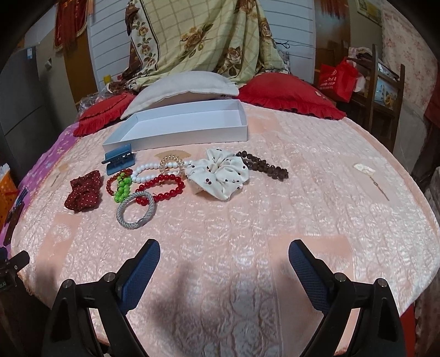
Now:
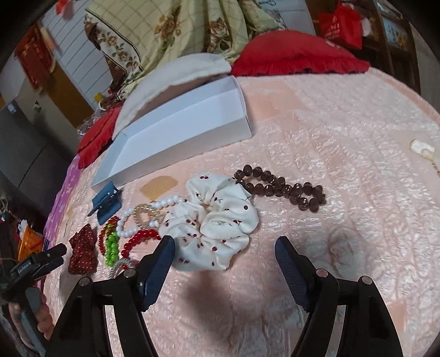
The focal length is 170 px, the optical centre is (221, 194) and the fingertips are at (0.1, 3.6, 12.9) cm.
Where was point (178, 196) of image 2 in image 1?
[192, 161]
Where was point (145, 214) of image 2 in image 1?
[161, 169]
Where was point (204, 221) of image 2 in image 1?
[219, 169]
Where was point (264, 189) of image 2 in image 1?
[252, 165]
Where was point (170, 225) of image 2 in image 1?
[195, 167]
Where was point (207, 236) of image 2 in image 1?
[218, 176]
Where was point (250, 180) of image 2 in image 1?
[245, 160]
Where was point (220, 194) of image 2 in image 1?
[229, 158]
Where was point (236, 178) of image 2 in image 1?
[237, 155]
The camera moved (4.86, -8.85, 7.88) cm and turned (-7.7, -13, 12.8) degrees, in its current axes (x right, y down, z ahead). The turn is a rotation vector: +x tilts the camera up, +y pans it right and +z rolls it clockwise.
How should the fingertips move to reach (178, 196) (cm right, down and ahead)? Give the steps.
Match in image 1: (192, 161)
Lens distortion: small
Without the rotation = (192, 161) rotated by (7.7, 13, -12.8) degrees = (221, 141)
Shift in y = 141 − 196 = -55 px
Pixels from centre = 141 − 194 = -53 px
Depth = (focal length × move down − pixels from centre × move ahead) / shift = (170 × (-8.85) − (-53) × 7.88) / (-55) = (-1504.5 − (-417.64)) / (-55) = -1086.86 / (-55) = 19.8 cm
Right of the camera = (x − centre x) × depth / focal length = (178 − 221) × 19.8 / 170 = -5.0 cm
Down from the camera = (y − centre y) × depth / focal length = (196 − 194) × 19.8 / 170 = 0.2 cm
Offset = (right, down, depth) − fingertips = (-5.0, 0.2, 19.8) − (0.1, 3.6, 12.9) = (-5.1, -3.4, 6.9) cm
Between the fingers? no
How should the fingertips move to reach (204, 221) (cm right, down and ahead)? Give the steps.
Match in image 1: (219, 169)
Lens distortion: small
Without the rotation = (219, 169) rotated by (7.7, 13, -12.8) degrees = (250, 141)
Shift in y = 141 − 221 = -80 px
Pixels from centre = 141 − 194 = -53 px
Depth = (focal length × move down − pixels from centre × move ahead) / shift = (170 × (-8.85) − (-53) × 7.88) / (-80) = (-1504.5 − (-417.64)) / (-80) = -1086.86 / (-80) = 13.6 cm
Right of the camera = (x − centre x) × depth / focal length = (204 − 221) × 13.6 / 170 = -1.4 cm
Down from the camera = (y − centre y) × depth / focal length = (221 − 194) × 13.6 / 170 = 2.2 cm
Offset = (right, down, depth) − fingertips = (-1.4, 2.2, 13.6) − (0.1, 3.6, 12.9) = (-1.5, -1.4, 0.7) cm
Between the fingers? maybe
